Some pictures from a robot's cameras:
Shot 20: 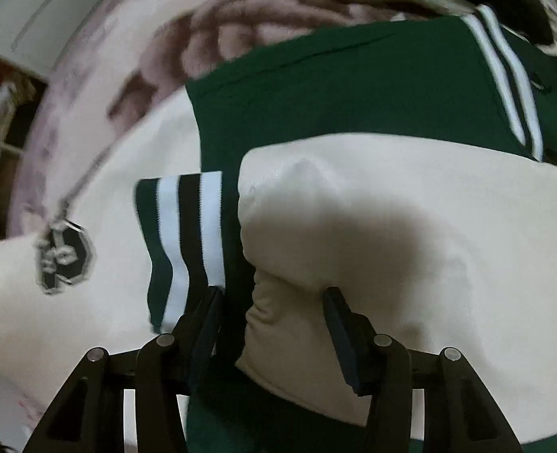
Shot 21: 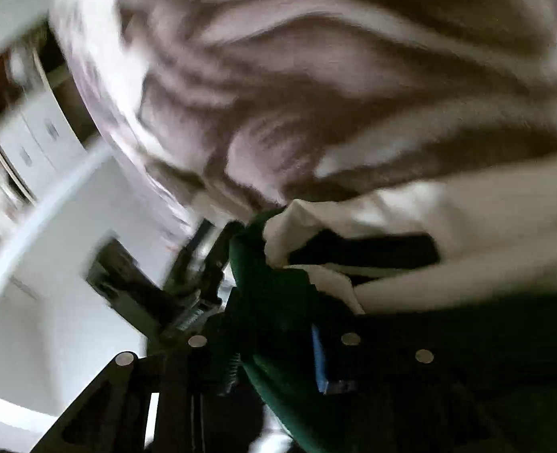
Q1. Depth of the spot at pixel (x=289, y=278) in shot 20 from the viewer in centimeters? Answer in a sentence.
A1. The camera is 11.9 centimetres from the spot at pixel (x=289, y=278) in shot 20.

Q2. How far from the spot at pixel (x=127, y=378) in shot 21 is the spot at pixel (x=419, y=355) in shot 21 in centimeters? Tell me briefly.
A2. ~9.6 centimetres

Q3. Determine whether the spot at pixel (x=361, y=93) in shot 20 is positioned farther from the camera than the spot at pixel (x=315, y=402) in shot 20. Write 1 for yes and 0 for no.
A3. 1

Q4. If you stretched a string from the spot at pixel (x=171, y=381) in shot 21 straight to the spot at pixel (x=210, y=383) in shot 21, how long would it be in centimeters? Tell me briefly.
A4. Somewhere around 1.3 centimetres.

